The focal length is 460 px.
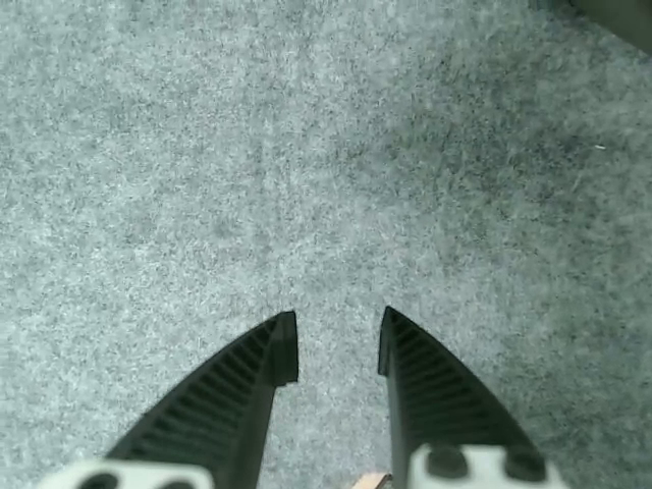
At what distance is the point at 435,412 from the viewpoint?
90 millimetres

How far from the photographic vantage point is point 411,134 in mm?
187

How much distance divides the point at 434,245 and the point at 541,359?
0.066 m

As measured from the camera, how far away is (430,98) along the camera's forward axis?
0.184m

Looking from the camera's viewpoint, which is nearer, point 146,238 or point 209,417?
point 209,417

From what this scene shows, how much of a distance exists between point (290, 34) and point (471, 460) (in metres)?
0.165

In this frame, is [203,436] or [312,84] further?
[312,84]

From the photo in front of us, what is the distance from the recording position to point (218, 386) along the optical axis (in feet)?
0.326

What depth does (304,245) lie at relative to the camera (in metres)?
0.200

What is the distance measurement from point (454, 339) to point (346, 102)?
110mm

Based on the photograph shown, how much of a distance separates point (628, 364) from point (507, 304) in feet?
0.183

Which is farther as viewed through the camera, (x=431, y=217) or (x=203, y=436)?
(x=431, y=217)

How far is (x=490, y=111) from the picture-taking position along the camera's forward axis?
0.600 feet

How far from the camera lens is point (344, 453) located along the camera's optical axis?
0.211 metres

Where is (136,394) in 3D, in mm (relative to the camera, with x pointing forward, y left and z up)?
(221, 85, -74)

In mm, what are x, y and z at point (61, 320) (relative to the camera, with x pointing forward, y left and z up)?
(218, 119, -38)

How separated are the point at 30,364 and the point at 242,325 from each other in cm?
10.7

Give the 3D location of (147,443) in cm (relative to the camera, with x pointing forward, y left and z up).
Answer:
(8.2, 3.0, -3.6)

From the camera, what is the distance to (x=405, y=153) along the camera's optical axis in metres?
0.189

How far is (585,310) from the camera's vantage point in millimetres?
192

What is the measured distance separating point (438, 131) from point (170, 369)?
15.9 cm
